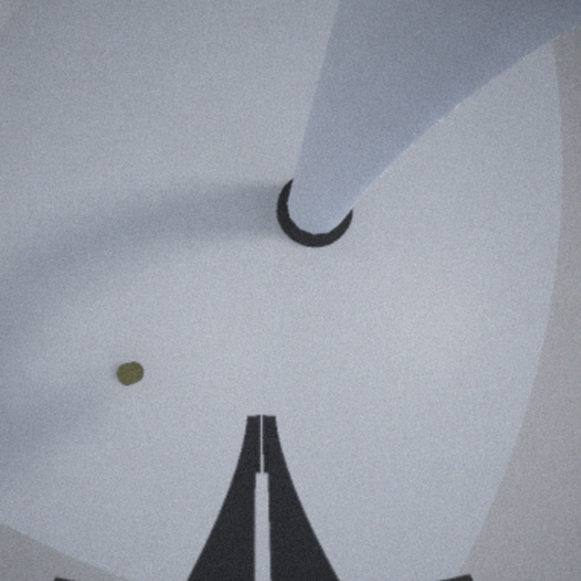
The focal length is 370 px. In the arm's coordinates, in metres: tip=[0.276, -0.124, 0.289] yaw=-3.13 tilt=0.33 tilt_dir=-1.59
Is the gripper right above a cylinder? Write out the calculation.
Cylinder: pixel (130, 372)
Spot straight below the gripper: (258, 364)
Offset right in the picture ≈ -0.145 m
Offset up in the picture ≈ -0.006 m
Picture right, in the arm's axes = (cos(yaw), sin(yaw)) = (cos(-3.13), sin(-3.13)) = (-1.000, -0.012)
Picture up, in the arm's axes = (-sin(yaw), cos(yaw)) = (0.012, -1.000)
Move = offset right × picture right + offset up × picture up = -0.145 × (-1.000, -0.012) + (-0.006) × (0.012, -1.000) = (0.145, 0.008) m
Target = tip + move = (0.276, -0.124) + (0.145, 0.008) = (0.421, -0.116) m
Length of the move = √(0.145² + 0.008²) = 0.145 m
Lined up (within 0.02 m)? 0.145 ≥ 0.02, so no
